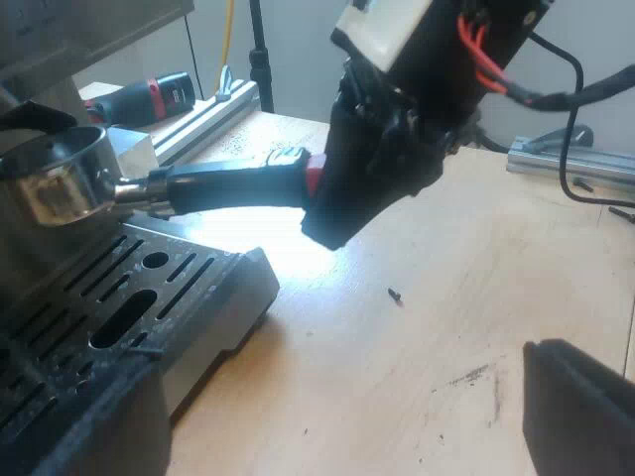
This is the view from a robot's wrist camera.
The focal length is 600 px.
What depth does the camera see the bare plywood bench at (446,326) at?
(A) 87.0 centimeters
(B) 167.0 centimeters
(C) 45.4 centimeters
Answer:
(C) 45.4 centimeters
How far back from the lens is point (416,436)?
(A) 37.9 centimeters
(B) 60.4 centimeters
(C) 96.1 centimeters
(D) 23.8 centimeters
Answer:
(A) 37.9 centimeters
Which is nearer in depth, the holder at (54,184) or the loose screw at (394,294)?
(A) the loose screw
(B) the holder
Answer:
(B) the holder
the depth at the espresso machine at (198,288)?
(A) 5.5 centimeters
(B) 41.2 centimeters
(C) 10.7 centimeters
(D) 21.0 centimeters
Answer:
(B) 41.2 centimeters
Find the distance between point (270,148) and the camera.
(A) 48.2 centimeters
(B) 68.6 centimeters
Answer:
(B) 68.6 centimeters
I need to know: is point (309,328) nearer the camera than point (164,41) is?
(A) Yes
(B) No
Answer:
(A) Yes
